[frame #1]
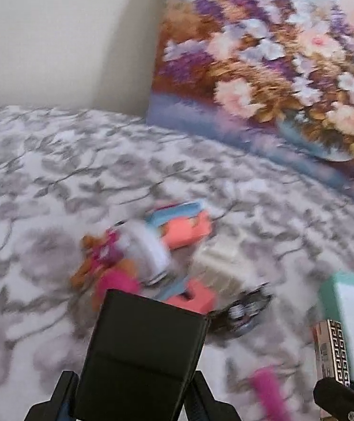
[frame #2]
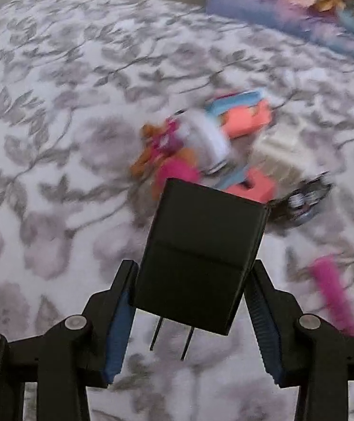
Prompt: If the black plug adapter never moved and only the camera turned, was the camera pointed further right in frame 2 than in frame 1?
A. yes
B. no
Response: B

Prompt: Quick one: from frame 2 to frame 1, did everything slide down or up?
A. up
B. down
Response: B

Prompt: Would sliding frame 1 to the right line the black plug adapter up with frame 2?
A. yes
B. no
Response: A

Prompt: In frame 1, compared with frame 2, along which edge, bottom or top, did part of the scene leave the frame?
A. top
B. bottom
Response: B

